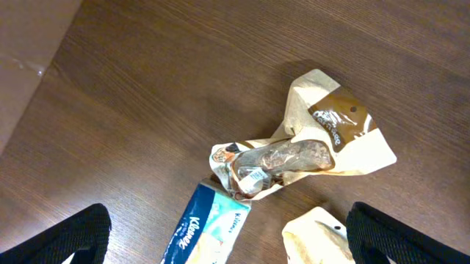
Q: lateral offset of the crumpled cream packet at pixel column 316, row 238 from the end effector's fingertips. I need it in m. Just the number. Positive means right. 0.103
Ignoring left-right and up-down, how far ahead of the fingers along the gripper's axis is the crumpled cream packet at pixel column 316, row 238 (m)? Just the number. 0.139
Is the target, the Kleenex pack at pixel column 209, row 231, left or right of where the fingers are? left
Check the wrist cam and decide if the hand goes up or down to aim at the Kleenex pack at pixel column 209, row 231. down
How far does the hand have to reach forward to get level with the Kleenex pack at pixel column 209, row 231 (m)? Just the number. 0.139
